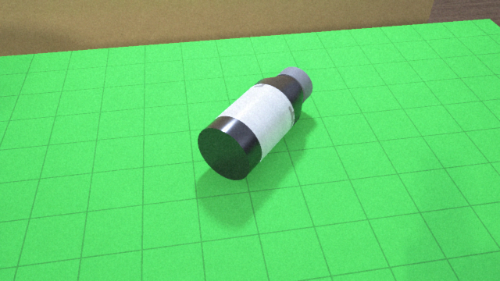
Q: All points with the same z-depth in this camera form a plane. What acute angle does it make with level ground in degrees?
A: 49
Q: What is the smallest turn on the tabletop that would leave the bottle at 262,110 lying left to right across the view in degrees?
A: 57
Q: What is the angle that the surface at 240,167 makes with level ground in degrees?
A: 90
